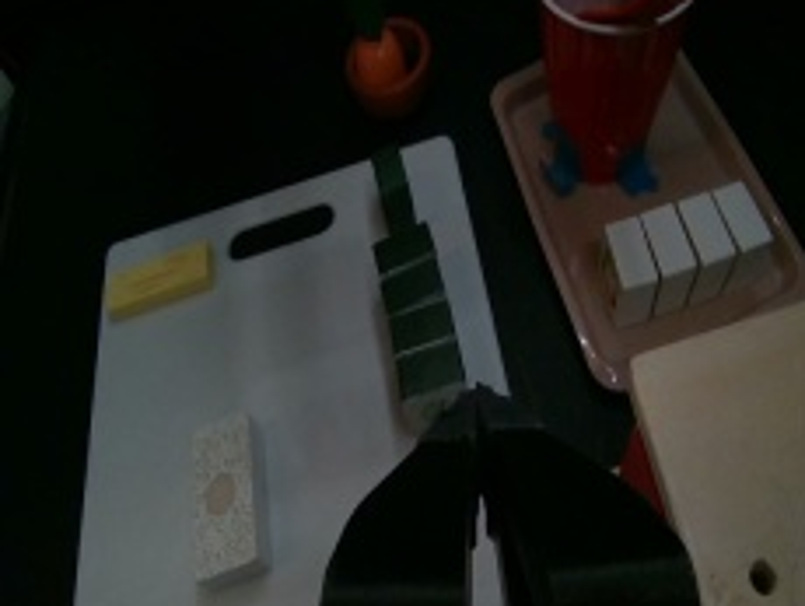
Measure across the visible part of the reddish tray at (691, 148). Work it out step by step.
True span ≈ 14.9 cm
Edge pixels: (544, 244), (738, 147)
Apparent span = √((738 − 544)² + (244 − 147)²) = 217 px
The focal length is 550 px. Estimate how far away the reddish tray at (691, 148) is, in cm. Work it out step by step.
Depth = focal length × true span ÷ apparent span = 550 × 14.9 ÷ 217 = 37.8 cm
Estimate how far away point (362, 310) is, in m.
0.387
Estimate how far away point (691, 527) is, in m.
0.201
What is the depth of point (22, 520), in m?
0.357
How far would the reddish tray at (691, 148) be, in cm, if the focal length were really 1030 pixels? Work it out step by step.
Depth = focal length × true span ÷ apparent span = 1030 × 14.9 ÷ 217 = 70.7 cm
